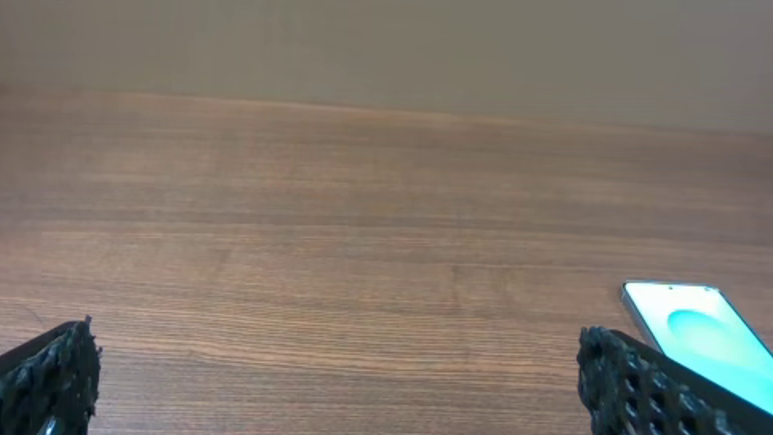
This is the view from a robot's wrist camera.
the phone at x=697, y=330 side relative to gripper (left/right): right
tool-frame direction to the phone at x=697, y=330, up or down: down
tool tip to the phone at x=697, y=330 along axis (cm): 18.1
